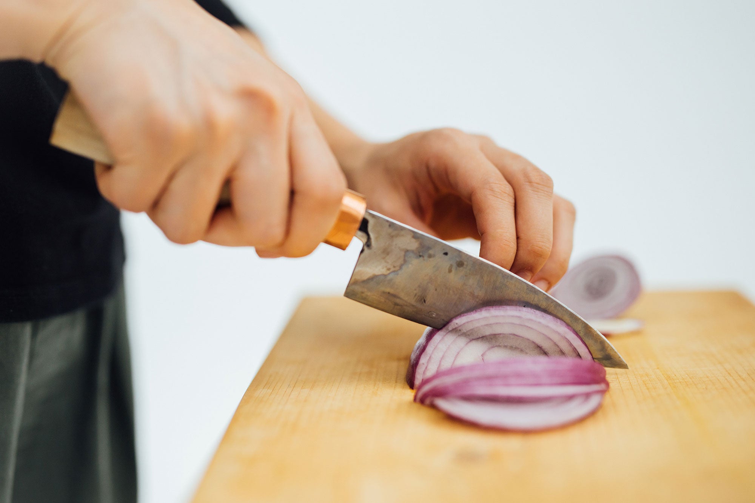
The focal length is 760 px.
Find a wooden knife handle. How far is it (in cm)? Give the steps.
Pixel: (95, 149)
Edges: (54, 124), (358, 226)
Apparent size = sqrt((358 - 54)^2 + (226 - 124)^2) = 321 px
Physical size ≈ 11.3 cm
Distance from the camera = focal length * physical size / apparent size = 760 * 11.3 / 321 = 26.8 cm
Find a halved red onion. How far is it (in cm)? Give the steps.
Pixel: (517, 393)
Edges: (414, 396), (607, 386)
Apparent size = sqrt((607 - 414)^2 + (396 - 386)^2) = 193 px
Physical size ≈ 7.5 cm
Distance from the camera = focal length * physical size / apparent size = 760 * 7.5 / 193 = 29.5 cm
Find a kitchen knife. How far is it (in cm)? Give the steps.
Pixel: (394, 260)
Edges: (54, 125), (625, 365)
Apparent size = sqrt((625 - 54)^2 + (365 - 125)^2) = 619 px
Physical size ≈ 27.5 cm
Distance from the camera = focal length * physical size / apparent size = 760 * 27.5 / 619 = 33.8 cm
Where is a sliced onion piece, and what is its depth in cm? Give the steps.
Pixel: (515, 379)
Edges: (417, 386), (604, 373)
Apparent size = sqrt((604 - 417)^2 + (386 - 373)^2) = 187 px
Physical size ≈ 7.3 cm
Distance from the camera = focal length * physical size / apparent size = 760 * 7.3 / 187 = 29.7 cm
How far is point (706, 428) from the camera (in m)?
0.290
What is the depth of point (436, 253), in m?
0.334
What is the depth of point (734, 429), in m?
0.289
